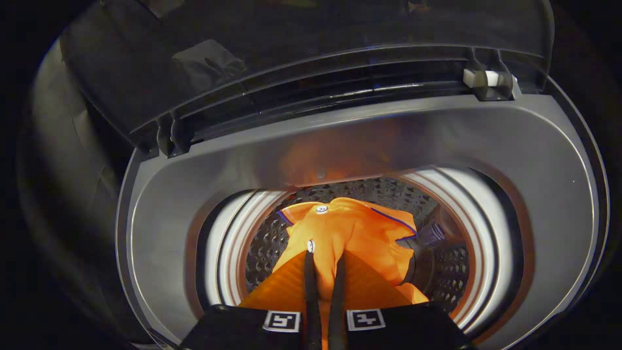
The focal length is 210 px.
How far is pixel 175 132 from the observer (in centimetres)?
13.9

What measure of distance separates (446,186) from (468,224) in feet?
0.144

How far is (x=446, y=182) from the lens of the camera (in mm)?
148

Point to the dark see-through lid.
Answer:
(326, 12)

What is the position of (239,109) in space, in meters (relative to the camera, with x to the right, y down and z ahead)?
(-0.053, -0.054, 0.141)

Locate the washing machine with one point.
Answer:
(489, 142)

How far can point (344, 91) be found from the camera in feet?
0.401

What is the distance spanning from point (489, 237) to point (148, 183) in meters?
0.294

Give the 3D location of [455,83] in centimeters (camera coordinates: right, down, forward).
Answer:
(9.4, -6.9, 10.1)

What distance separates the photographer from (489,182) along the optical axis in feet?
0.415

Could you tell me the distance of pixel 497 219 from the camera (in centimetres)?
11.1

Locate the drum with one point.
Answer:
(456, 266)

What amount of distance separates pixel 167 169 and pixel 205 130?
0.054 meters

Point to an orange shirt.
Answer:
(352, 240)

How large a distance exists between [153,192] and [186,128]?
76 mm

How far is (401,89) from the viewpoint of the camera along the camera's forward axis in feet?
0.365

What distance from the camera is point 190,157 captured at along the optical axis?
0.489 ft

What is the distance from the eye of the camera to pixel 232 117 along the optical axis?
0.480 feet
